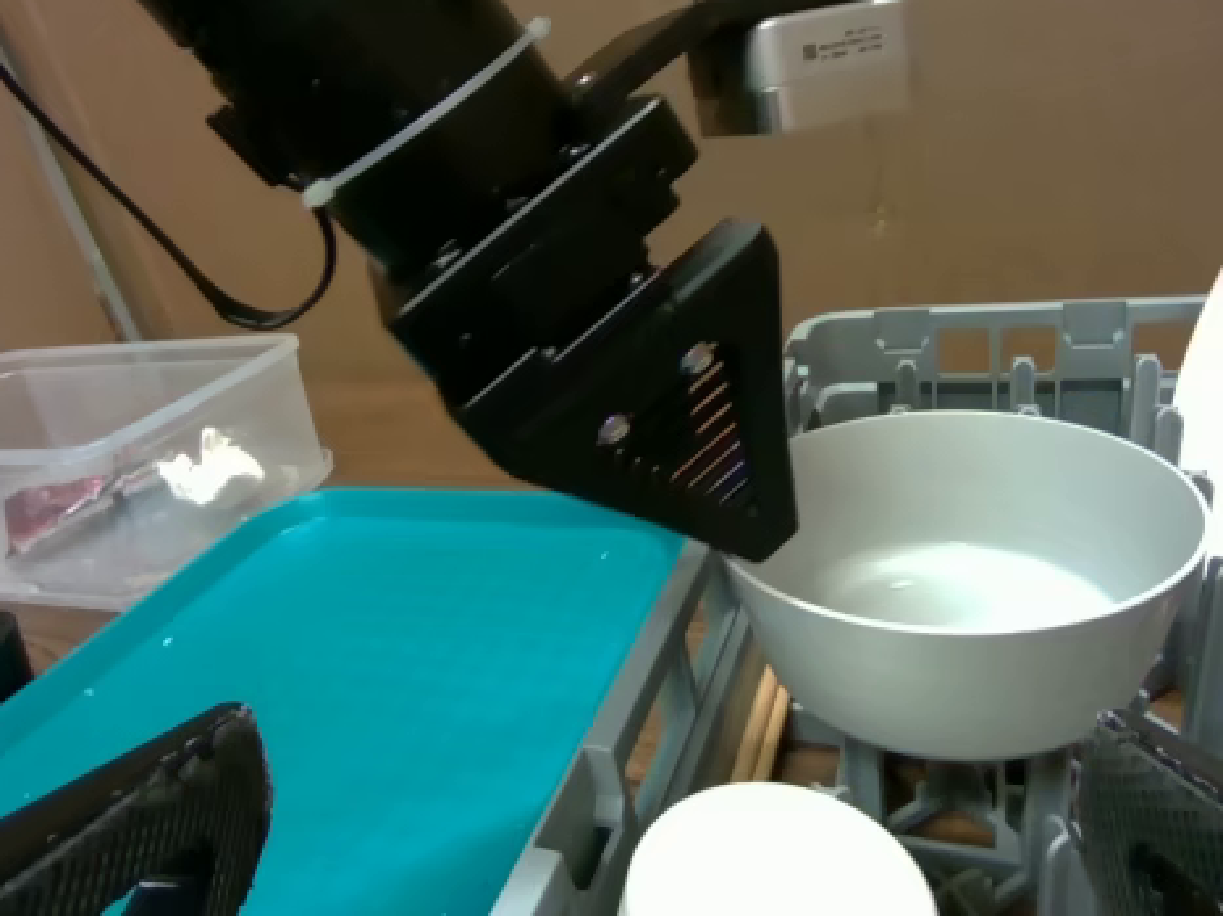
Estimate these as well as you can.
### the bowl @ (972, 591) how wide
The bowl @ (972, 591): about 0.113 m.

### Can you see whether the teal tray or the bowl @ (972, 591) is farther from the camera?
Looks like the teal tray.

